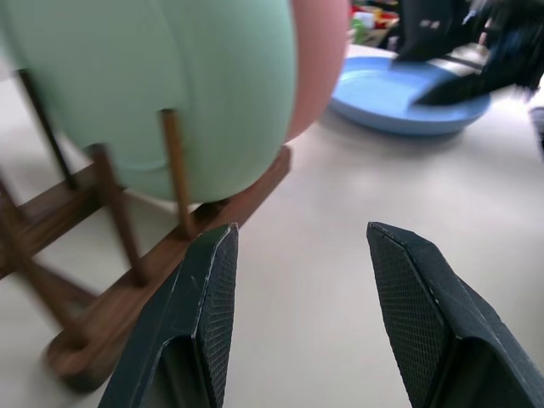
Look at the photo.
Relative to the camera, the spot at (274, 187) is deeper than the rack at (155, 270) by nine centimetres.
Relative to the camera, the green plate at (169, 77) is deeper than the spot at (426, 290) by eight centimetres.
Relative to the camera, the spot at (518, 80) is deeper than the spot at (388, 290) by sixteen centimetres.
Taking depth into account, the rack at (155, 270) and the green plate at (169, 77) are ten centimetres apart.
Relative to the camera, the spot at (142, 82) sits at a depth of fifteen centimetres.
The estimated depth of the spot at (96, 348) from the camera is fifteen centimetres.
In this image, the depth of the spot at (129, 304) is roughly seventeen centimetres.
